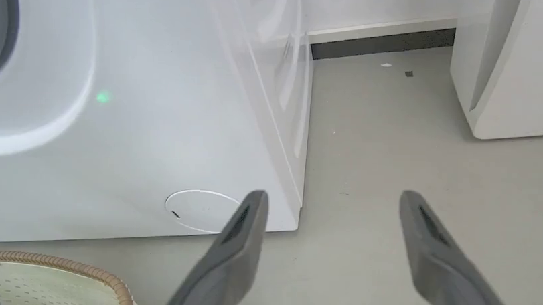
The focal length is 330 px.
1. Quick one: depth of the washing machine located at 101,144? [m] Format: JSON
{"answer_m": 0.384}
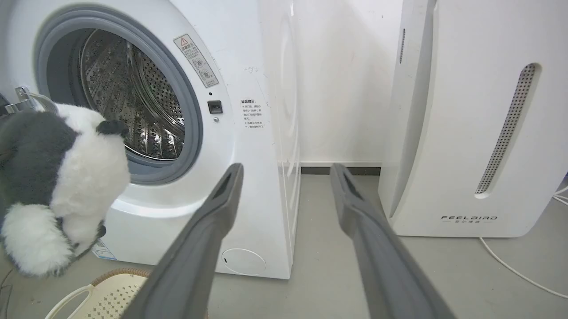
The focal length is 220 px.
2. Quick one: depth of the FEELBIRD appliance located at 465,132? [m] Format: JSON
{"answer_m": 0.455}
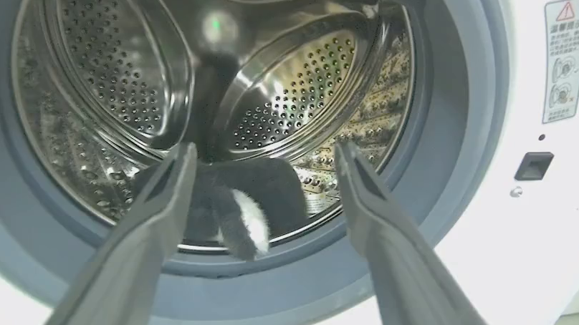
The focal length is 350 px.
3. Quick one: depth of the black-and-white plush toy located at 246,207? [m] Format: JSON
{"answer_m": 0.364}
